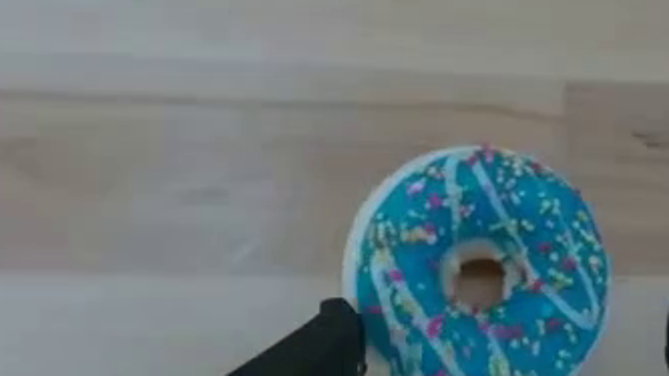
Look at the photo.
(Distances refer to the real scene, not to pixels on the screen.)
the spot at pixel (230, 41)–the spot at pixel (639, 282) distance:
95 mm.
the spot at pixel (230, 41) depth:
136 mm.
the spot at pixel (639, 282) camera range:
120 mm.
the spot at pixel (121, 370) camera range:
121 mm.
the spot at pixel (613, 312) camera depth:
119 mm.
